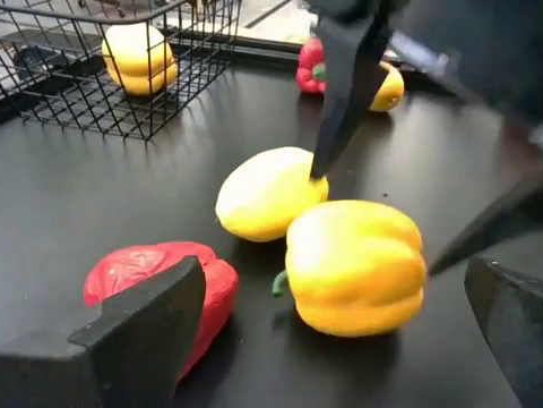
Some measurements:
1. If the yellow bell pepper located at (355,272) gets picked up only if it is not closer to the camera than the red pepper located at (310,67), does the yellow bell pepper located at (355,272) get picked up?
no
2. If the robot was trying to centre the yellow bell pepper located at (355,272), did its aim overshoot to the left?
yes
